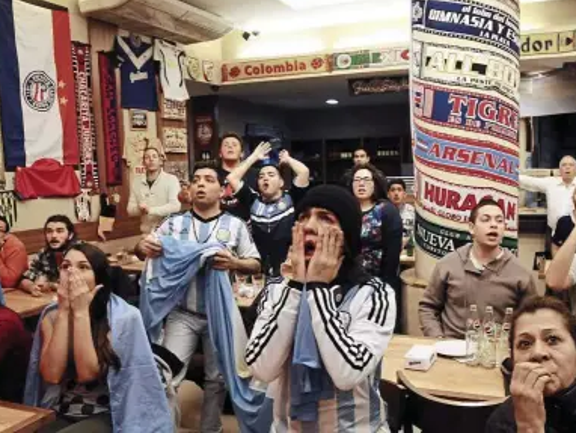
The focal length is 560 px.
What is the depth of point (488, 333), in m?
2.292
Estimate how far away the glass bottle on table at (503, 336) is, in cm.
230.3
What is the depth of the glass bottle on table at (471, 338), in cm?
238.5
